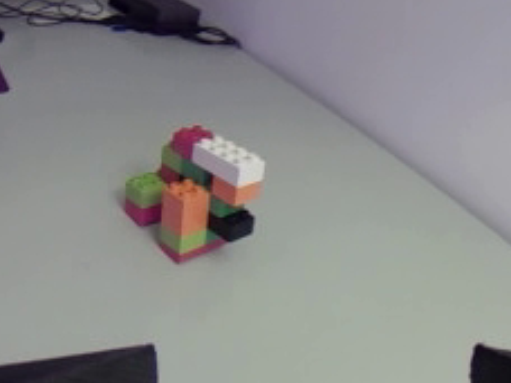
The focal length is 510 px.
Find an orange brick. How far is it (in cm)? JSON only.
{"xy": [189, 198], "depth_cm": 44.5}
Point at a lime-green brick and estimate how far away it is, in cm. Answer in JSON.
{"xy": [144, 187], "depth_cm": 48.2}
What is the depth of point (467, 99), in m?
0.74
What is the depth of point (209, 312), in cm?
43.8
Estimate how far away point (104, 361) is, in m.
0.08
